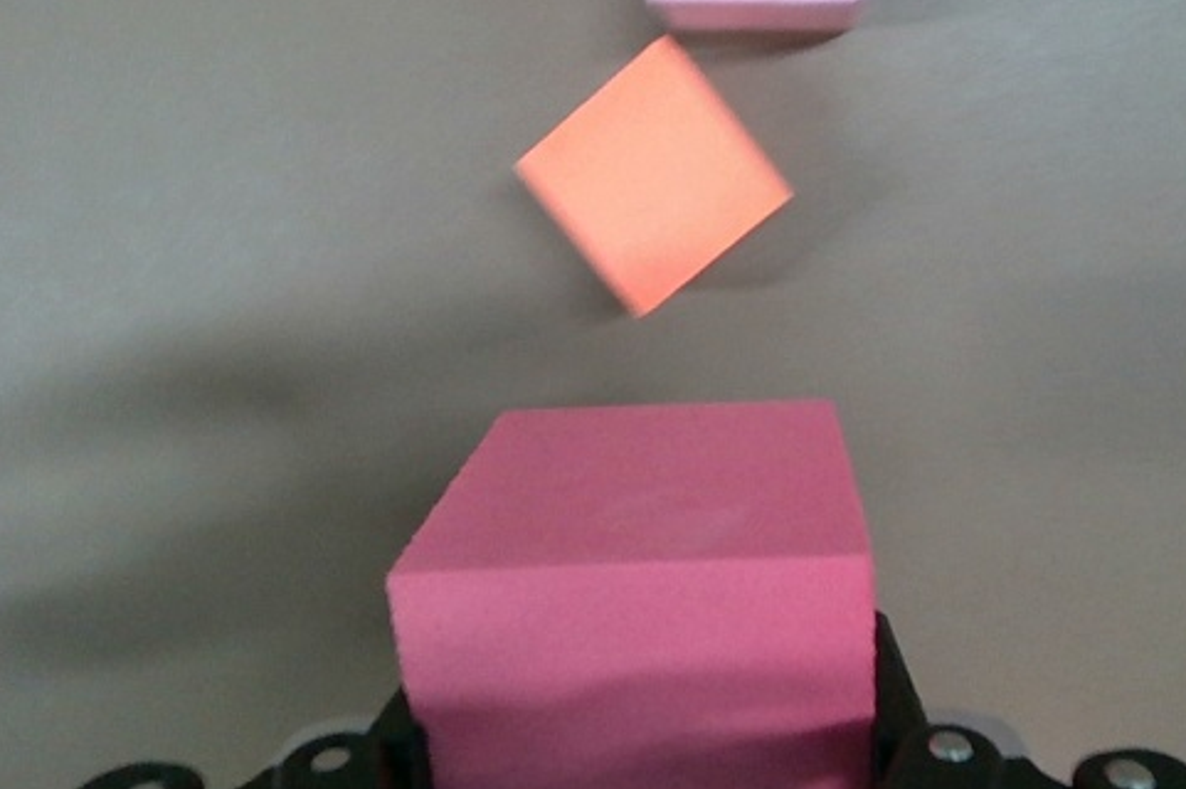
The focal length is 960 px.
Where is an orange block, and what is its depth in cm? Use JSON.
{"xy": [652, 176], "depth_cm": 28.8}
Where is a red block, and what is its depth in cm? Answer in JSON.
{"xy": [637, 657], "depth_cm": 11.4}
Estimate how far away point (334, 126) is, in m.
0.353
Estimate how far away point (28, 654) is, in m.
0.390
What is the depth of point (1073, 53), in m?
0.332
